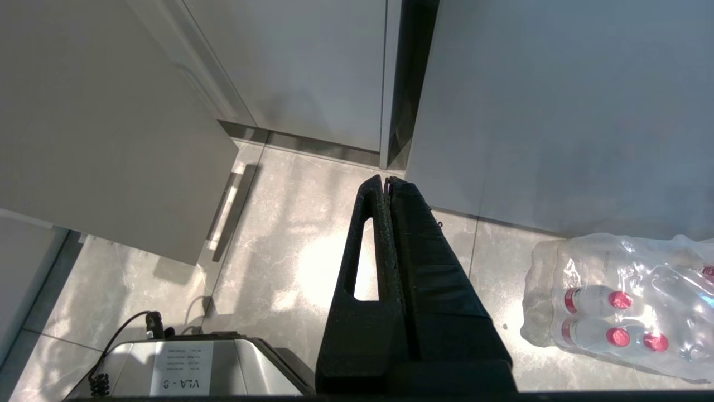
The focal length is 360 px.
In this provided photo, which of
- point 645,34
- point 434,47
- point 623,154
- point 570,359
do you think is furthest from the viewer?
point 570,359

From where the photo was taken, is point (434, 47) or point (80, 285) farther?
point (80, 285)

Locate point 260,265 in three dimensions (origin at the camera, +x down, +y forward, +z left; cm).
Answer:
(15.7, 88.2, 24.3)

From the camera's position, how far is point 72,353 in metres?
0.838

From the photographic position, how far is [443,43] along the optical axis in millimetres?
400

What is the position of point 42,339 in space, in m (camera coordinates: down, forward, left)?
(0.331, 0.851, 0.762)

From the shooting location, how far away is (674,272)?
672 mm

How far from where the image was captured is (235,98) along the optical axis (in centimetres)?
78.0

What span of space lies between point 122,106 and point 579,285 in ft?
3.018

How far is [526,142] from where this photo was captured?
1.752 ft

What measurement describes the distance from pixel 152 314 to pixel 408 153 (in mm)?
594

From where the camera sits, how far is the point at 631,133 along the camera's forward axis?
0.457 m

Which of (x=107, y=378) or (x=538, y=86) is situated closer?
(x=538, y=86)

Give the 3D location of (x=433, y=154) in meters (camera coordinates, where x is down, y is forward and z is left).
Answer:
(-0.083, 0.646, -0.131)

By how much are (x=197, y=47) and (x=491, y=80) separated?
0.515m

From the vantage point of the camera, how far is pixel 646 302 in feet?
2.192

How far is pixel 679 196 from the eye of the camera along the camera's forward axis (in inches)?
22.27

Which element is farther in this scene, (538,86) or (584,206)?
(584,206)

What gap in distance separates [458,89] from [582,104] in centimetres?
14.8

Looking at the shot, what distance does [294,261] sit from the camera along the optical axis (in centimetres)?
88.3

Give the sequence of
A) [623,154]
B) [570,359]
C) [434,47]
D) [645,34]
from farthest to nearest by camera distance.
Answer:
[570,359]
[623,154]
[434,47]
[645,34]

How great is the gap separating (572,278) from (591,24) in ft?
2.082

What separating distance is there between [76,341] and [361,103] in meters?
0.869
